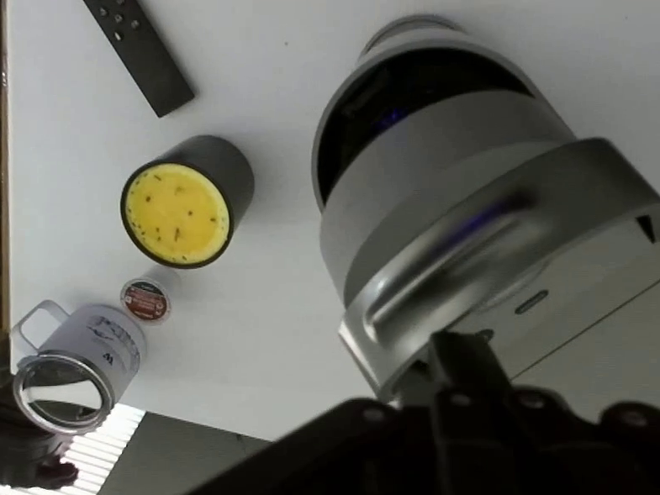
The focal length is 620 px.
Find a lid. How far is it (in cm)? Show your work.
Position in the image: (63, 397)
Edges: (15, 376), (110, 411)
Size in pixels = √((110 − 15)² + (411 − 376)²) = 101 px
Physical size ≈ 8.8 cm
Distance = focal length × physical size / size in pixels = 620 × 8.8 / 101 = 54.0 cm
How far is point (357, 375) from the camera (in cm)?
65.8
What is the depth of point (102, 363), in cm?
56.0
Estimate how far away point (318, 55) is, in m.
0.51
